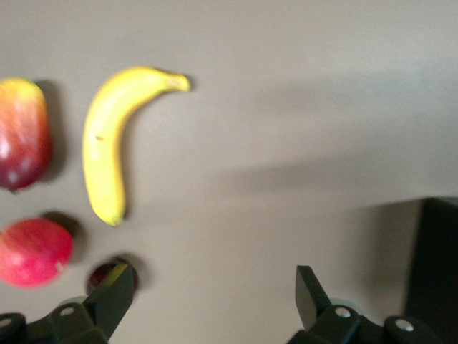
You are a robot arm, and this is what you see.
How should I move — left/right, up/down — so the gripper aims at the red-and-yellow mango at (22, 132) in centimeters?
left by 20.2 centimetres; up by 9.5 centimetres

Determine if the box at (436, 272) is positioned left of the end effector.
nope

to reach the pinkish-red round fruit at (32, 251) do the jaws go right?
nope

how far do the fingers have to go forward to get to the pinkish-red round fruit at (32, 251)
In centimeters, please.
around 12.8 centimetres

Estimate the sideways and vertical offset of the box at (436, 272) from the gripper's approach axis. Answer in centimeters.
right by 24.2 centimetres; down by 6.0 centimetres

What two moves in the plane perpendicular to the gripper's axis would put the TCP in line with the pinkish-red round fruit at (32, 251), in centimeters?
left by 20.3 centimetres; down by 3.1 centimetres

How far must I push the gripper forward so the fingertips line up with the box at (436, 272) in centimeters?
around 14.1 centimetres

